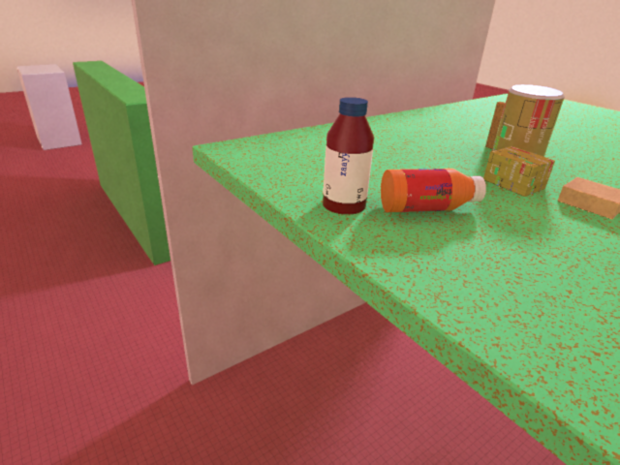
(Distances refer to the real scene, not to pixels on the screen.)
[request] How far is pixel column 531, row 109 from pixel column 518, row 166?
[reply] Approx. 0.103 metres.
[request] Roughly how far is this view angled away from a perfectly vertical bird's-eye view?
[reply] Approx. 60°.
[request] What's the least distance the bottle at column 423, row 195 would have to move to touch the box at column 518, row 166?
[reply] Approx. 0.079 metres.
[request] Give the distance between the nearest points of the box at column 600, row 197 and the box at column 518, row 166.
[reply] Approx. 0.026 metres.
